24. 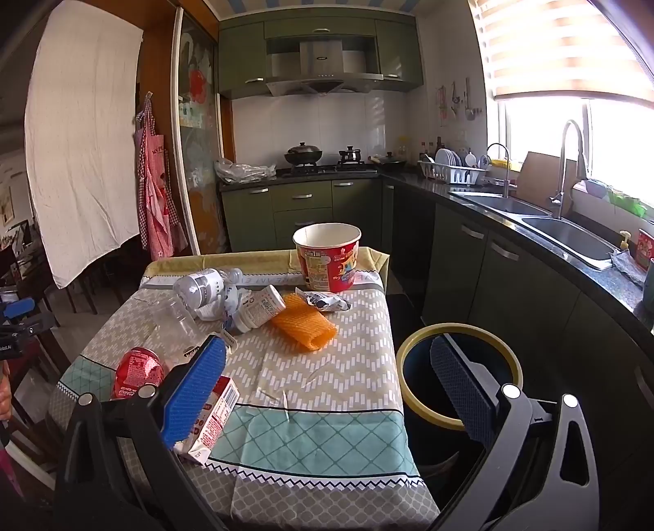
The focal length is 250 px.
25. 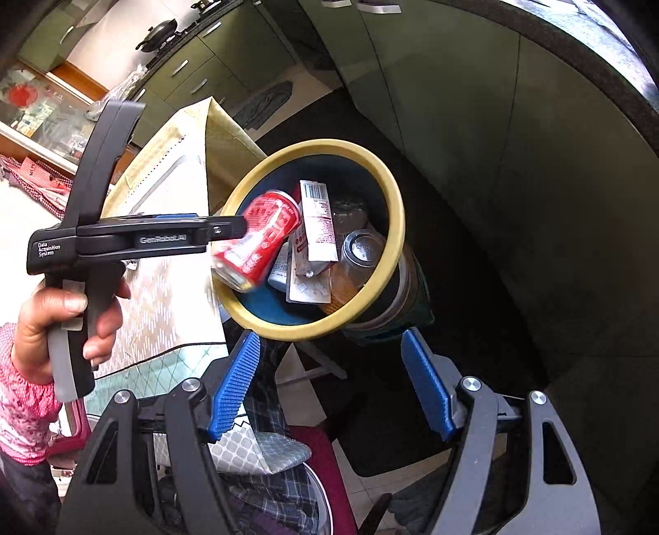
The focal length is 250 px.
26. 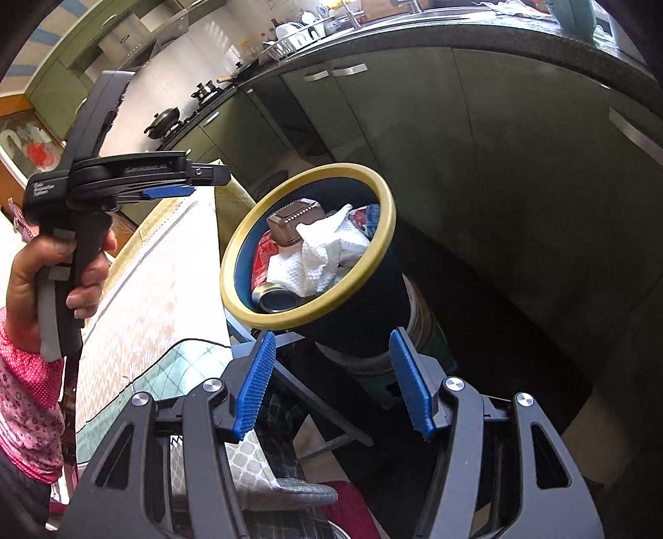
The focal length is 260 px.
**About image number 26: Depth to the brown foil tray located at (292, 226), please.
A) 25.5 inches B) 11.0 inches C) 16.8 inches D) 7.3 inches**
B)

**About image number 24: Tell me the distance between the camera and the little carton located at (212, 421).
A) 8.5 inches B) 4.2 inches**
A)

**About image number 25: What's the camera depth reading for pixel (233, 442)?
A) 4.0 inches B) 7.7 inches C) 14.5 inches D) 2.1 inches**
B)

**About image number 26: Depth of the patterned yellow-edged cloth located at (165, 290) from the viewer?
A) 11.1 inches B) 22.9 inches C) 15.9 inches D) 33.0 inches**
A)

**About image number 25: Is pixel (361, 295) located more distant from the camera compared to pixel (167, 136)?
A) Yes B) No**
B)

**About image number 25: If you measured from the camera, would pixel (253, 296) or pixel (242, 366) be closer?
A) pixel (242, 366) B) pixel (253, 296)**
A)

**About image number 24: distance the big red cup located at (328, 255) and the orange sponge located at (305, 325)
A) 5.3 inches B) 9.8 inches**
A)

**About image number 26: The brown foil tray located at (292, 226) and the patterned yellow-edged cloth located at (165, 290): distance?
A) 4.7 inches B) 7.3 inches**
B)

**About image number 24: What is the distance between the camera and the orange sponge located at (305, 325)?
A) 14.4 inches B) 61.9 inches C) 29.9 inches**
A)

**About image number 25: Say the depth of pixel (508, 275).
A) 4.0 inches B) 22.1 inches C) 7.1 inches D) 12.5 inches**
B)

